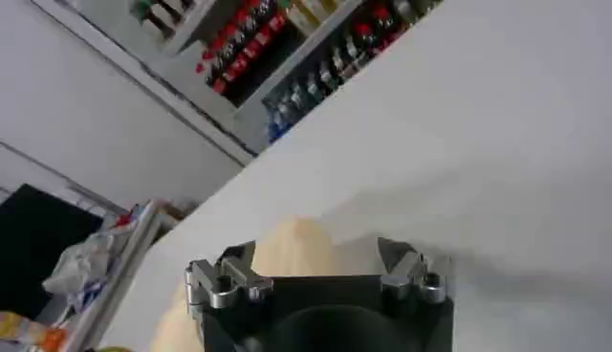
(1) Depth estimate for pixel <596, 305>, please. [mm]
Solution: The estimated depth of pixel <596, 305> from the camera is 136 mm.
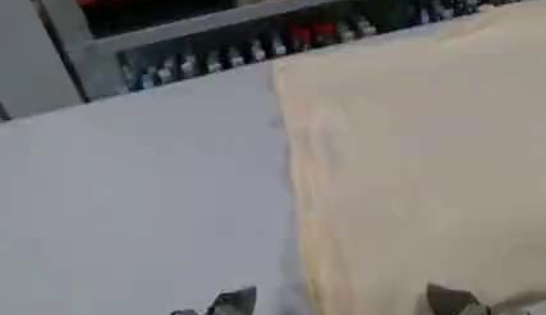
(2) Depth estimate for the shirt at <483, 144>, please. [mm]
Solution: The estimated depth of the shirt at <483, 144> from the camera is 323 mm.
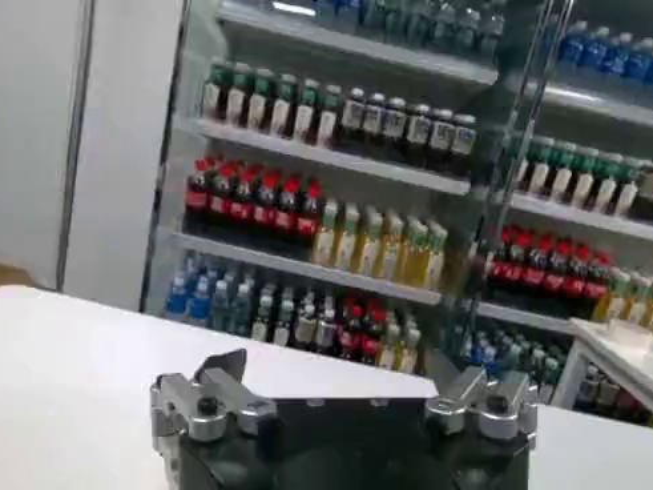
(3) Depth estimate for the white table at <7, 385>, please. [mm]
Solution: The estimated depth of the white table at <7, 385> from the camera is 428 mm.
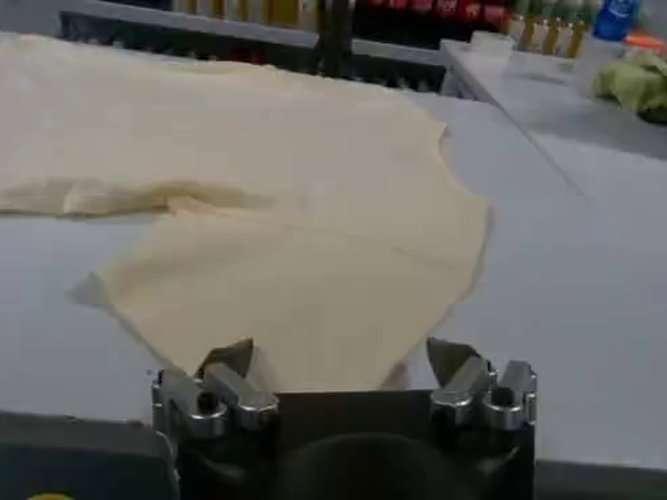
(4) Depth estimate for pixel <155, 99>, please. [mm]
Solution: The estimated depth of pixel <155, 99> from the camera is 418 mm.
